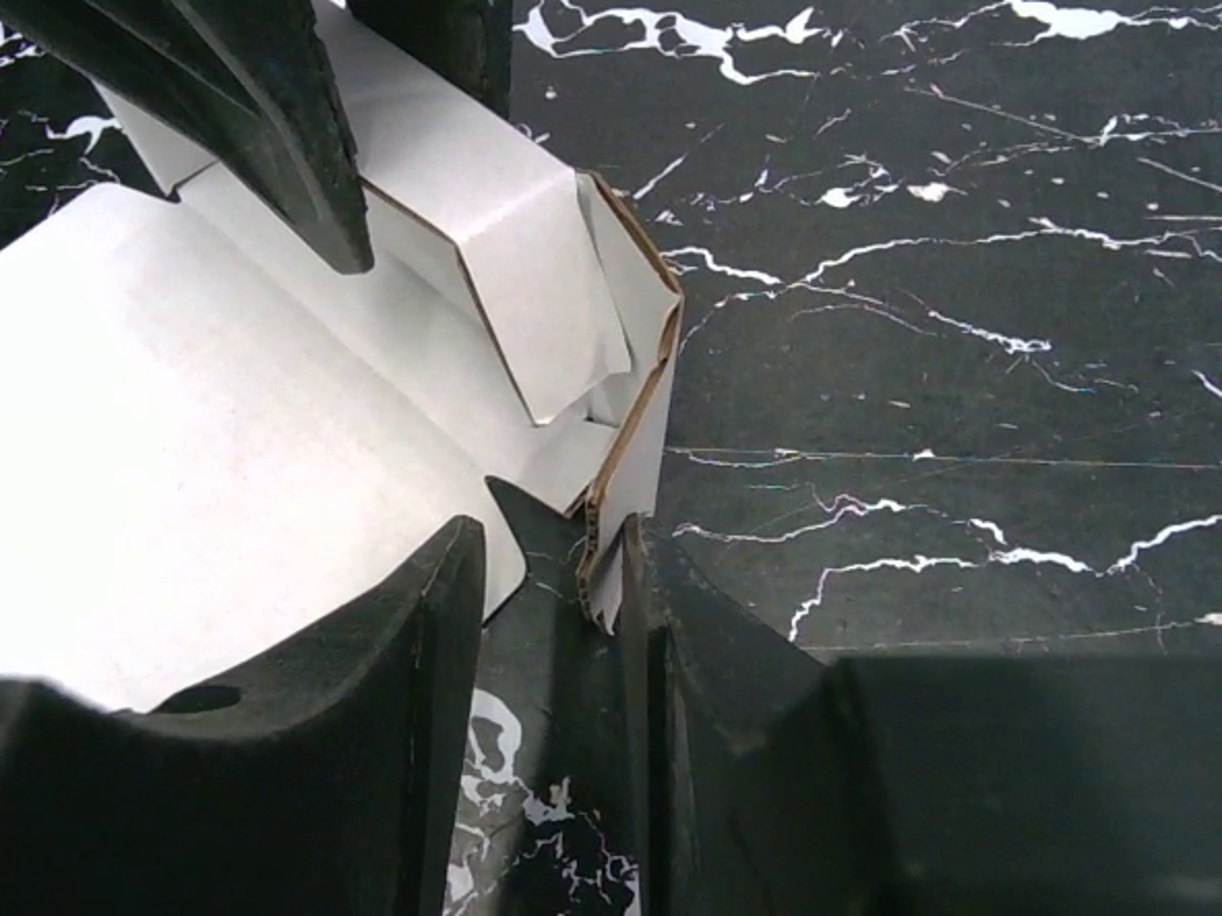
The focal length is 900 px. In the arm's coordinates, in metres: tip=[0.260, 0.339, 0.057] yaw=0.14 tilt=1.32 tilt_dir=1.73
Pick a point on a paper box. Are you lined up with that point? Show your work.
Paper box: pixel (207, 418)
Where the gripper would land if it went straight down: (573, 597)
Offset right in the picture ≈ -0.084 m
Offset up in the picture ≈ 0.043 m
Picture right, in the arm's axes = (cos(yaw), sin(yaw)) = (cos(0.14), sin(0.14)) = (0.990, 0.140)
Picture up, in the arm's axes = (-sin(yaw), cos(yaw)) = (-0.140, 0.990)
Move = offset right × picture right + offset up × picture up = -0.084 × (0.990, 0.140) + 0.043 × (-0.140, 0.990) = (-0.089, 0.031) m
Target = tip + move = (0.260, 0.339) + (-0.089, 0.031) = (0.171, 0.370) m
Length of the move = √((-0.089)² + 0.031²) = 0.094 m
Lined up (within 0.02 m)? 0.094 ≥ 0.02, so no
